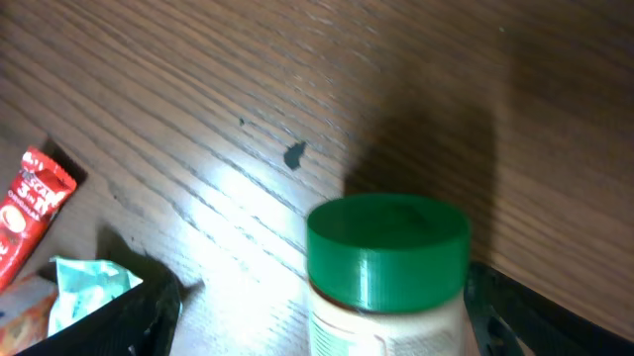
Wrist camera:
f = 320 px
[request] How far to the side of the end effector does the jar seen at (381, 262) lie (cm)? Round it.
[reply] 2 cm to the right.
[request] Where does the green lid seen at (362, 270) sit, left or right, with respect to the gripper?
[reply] Right.
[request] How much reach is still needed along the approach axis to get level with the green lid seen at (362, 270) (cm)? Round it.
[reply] Approximately 1 cm.
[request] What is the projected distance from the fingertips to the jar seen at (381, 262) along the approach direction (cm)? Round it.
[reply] Approximately 1 cm.
